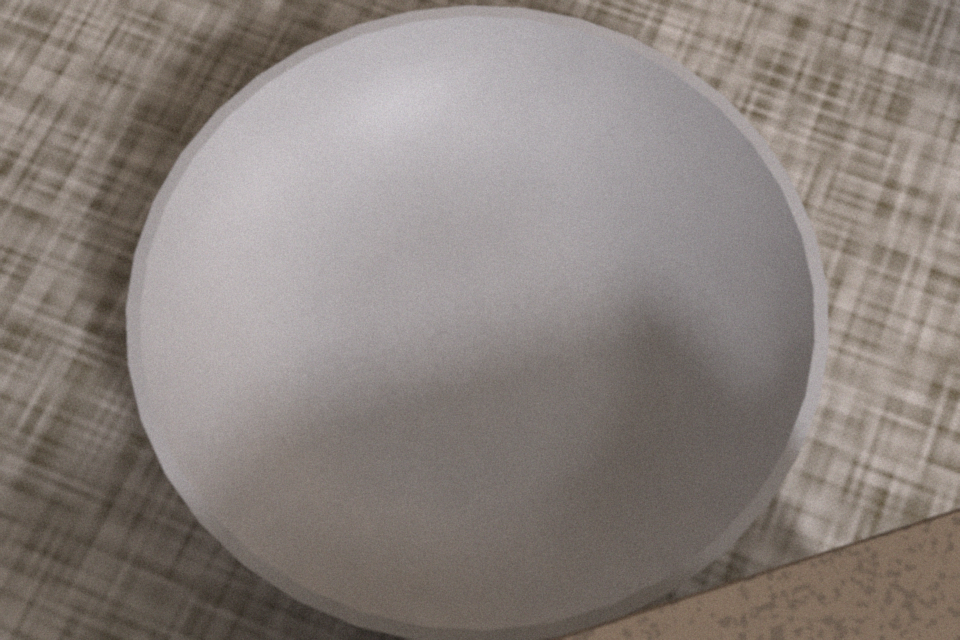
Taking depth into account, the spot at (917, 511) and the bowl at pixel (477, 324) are 10.6 cm apart.
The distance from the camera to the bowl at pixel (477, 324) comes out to 39.0 cm.
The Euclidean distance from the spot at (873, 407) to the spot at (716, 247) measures 5.1 cm.
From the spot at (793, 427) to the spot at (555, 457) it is 5.4 cm.
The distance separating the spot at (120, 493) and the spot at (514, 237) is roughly 10.7 cm.
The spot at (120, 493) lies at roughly 37.7 cm from the camera.
